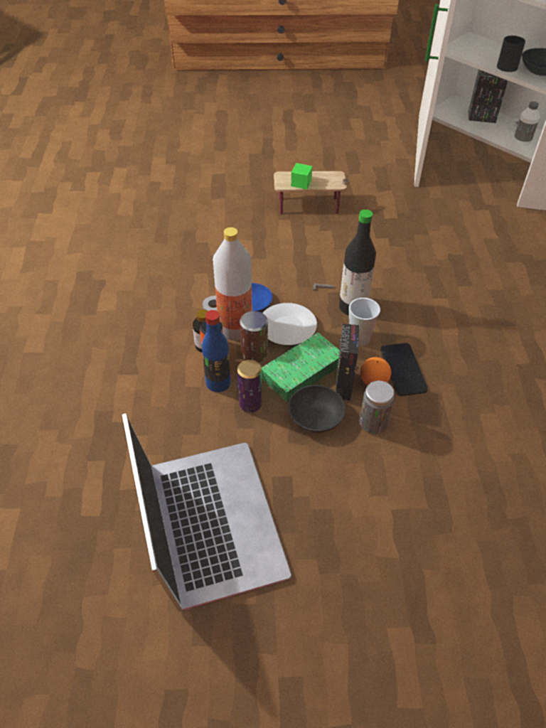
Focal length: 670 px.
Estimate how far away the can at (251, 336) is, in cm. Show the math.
Real size ≈ 6.2 cm
Edges: (241, 336), (267, 336)
Size in pixels = 267 - 241 = 26 px
Depth = focal length · real size / size in pixels = 670 · 6.2 / 26 = 159.8 cm
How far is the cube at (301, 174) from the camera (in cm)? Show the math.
Real size ≈ 6.9 cm
Edges: (299, 188), (304, 164)
Size in pixels = √((304 - 299)² + (188 - 164)²) = 25 px
Depth = focal length · real size / size in pixels = 670 · 6.9 / 25 = 184.9 cm
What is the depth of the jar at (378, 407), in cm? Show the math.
Real size ≈ 6.2 cm
Edges: (362, 404), (391, 410)
Size in pixels = √((391 - 362)² + (410 - 404)²) = 30 px
Depth = focal length · real size / size in pixels = 670 · 6.2 / 30 = 138.5 cm
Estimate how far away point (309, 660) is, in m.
1.193
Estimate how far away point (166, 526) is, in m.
1.347
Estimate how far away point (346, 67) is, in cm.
262.8
